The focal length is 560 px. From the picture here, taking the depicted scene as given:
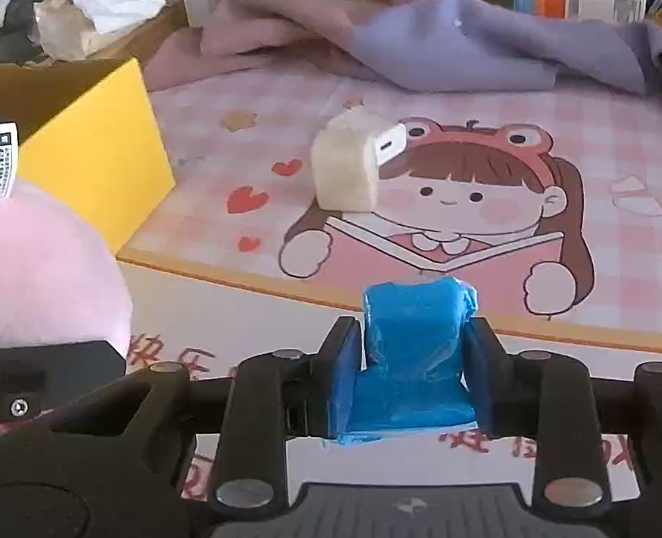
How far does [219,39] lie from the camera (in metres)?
0.548

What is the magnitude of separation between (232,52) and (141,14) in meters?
0.116

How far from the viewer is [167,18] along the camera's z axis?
0.679 meters

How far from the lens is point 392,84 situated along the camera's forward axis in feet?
1.723

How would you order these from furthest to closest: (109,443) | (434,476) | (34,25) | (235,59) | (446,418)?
(34,25) → (235,59) → (434,476) → (446,418) → (109,443)

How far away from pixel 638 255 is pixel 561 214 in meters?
0.064

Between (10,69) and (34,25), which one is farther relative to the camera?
(34,25)

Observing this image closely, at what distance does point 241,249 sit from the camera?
0.385 meters

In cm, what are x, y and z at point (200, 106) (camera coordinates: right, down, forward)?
(-13.8, -16.3, 54.7)

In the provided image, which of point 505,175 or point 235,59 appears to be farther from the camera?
point 235,59

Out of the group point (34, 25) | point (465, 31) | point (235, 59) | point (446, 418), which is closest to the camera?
point (446, 418)

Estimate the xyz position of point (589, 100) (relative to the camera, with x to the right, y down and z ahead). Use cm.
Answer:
(23.8, -15.4, 46.0)

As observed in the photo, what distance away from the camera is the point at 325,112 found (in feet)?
1.652

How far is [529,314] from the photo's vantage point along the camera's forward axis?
1.010ft

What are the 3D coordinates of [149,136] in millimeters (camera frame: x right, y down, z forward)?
(-141, -97, 405)

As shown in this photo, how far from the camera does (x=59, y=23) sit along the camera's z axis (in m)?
0.541

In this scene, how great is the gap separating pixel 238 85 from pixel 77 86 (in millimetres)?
203

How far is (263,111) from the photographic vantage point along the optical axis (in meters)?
0.517

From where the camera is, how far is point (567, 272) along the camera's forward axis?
32.6cm

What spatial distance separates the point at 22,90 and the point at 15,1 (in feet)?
1.343

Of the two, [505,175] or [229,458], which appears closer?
[229,458]

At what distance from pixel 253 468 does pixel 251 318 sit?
10.83 inches

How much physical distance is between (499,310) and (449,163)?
152mm
